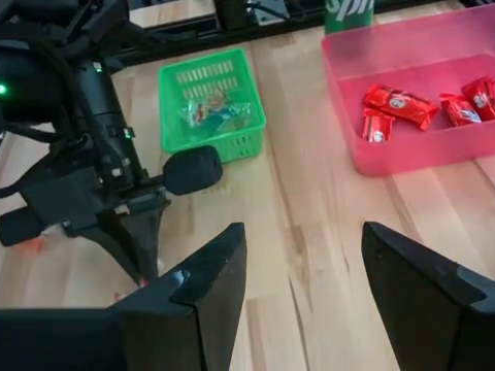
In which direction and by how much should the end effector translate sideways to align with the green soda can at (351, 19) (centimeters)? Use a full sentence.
The horizontal offset in the image from the tool tip to the green soda can at (351, 19) is 8cm to the right.
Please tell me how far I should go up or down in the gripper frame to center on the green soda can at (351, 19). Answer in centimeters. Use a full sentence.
The up/down offset of the green soda can at (351, 19) from the tool axis, in the gripper frame, is 10cm up.
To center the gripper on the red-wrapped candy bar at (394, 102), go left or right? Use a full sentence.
To bring the tool in line with the red-wrapped candy bar at (394, 102), nudge it right.
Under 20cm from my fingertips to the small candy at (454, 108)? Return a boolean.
False
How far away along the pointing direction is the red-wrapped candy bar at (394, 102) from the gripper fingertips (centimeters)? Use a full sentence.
The axial distance from the jaws to the red-wrapped candy bar at (394, 102) is 31cm.
